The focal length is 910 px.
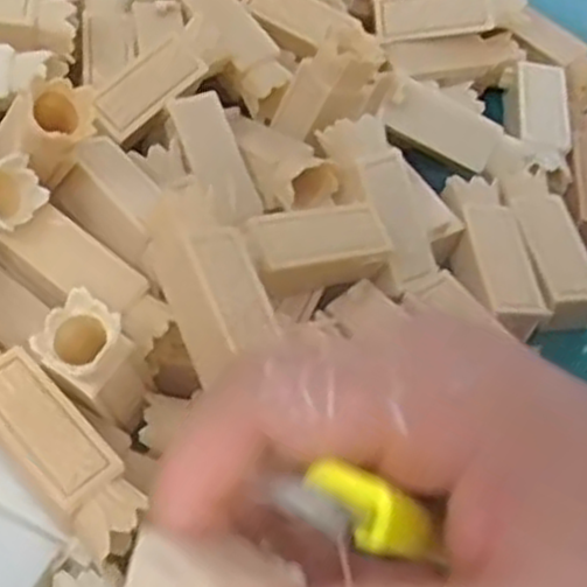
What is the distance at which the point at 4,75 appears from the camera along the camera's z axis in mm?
306

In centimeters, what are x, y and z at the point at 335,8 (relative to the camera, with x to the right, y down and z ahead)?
(1.7, -11.5, 36.9)

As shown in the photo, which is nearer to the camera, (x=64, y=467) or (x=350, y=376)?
(x=350, y=376)

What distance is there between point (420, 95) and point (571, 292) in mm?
88

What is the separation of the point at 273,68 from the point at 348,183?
0.197ft

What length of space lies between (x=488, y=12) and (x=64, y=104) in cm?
19.3

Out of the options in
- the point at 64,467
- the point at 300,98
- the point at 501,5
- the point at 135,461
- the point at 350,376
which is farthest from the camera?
the point at 501,5

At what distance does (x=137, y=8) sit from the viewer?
344mm

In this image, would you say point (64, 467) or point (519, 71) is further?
point (519, 71)

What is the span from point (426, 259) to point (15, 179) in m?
0.14

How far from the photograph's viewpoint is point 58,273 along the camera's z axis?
0.27 meters

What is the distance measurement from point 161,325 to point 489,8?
8.22 inches

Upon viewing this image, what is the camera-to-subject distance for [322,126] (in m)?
0.32

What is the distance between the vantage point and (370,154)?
31.2 centimetres

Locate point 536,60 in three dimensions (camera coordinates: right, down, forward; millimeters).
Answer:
(102, -99, 395)

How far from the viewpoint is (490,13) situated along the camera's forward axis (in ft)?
1.25

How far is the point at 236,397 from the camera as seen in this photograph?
149mm

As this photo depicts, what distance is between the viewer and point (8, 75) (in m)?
0.31

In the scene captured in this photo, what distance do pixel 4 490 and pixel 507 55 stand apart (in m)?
0.27

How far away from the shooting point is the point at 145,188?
0.964 feet

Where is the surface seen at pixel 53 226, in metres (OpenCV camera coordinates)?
(-0.074, -0.021, 0.274)

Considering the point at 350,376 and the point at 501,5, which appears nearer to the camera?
the point at 350,376

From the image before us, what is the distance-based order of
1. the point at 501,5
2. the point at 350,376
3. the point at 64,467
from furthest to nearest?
the point at 501,5 > the point at 64,467 > the point at 350,376
